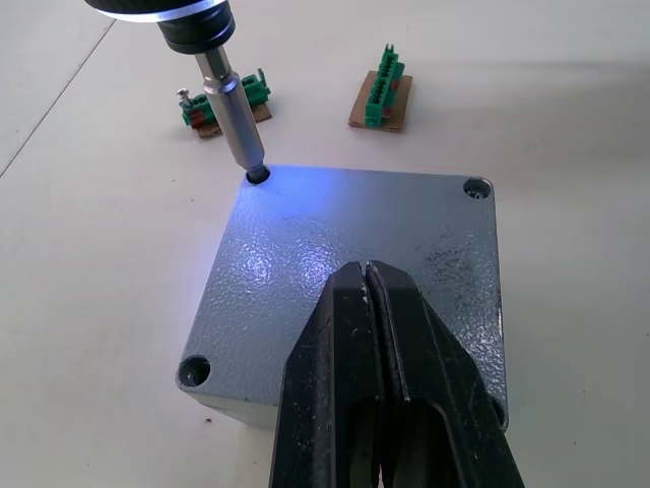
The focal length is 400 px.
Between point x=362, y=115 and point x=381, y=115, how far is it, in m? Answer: 0.013 m
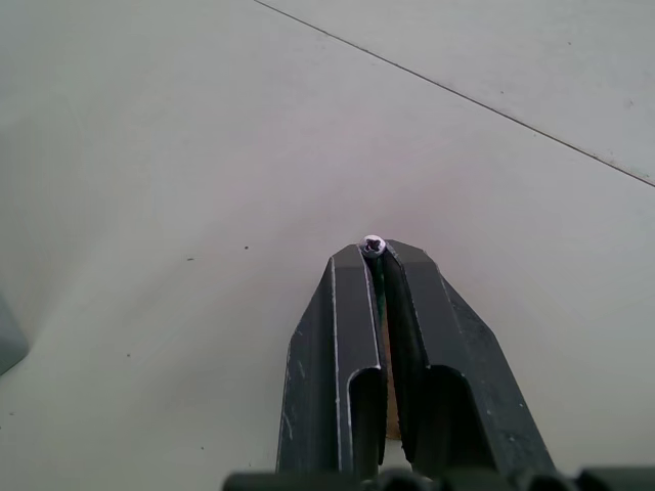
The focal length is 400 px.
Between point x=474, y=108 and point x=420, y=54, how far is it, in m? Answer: 0.039 m
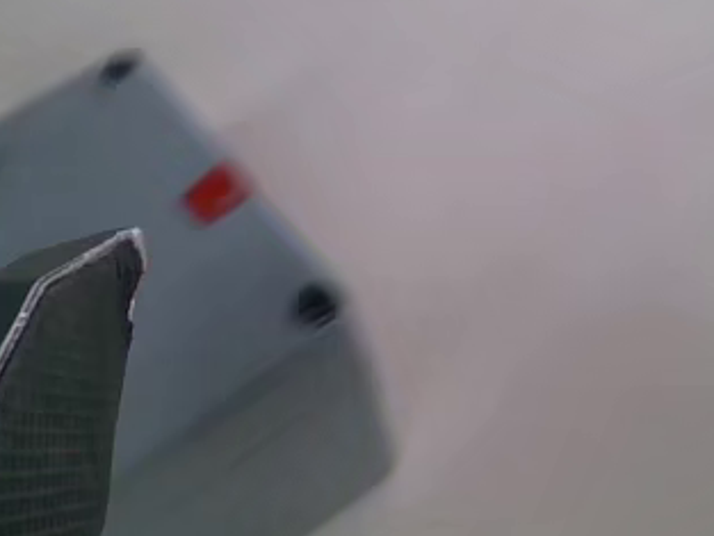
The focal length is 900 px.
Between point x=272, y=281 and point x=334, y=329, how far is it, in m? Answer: 0.012 m
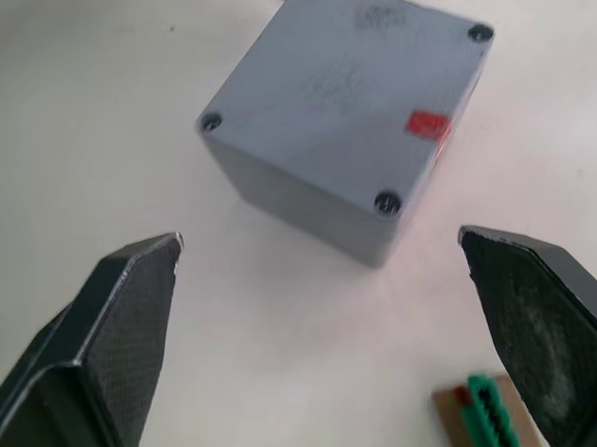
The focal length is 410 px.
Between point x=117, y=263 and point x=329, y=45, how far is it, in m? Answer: 0.102 m
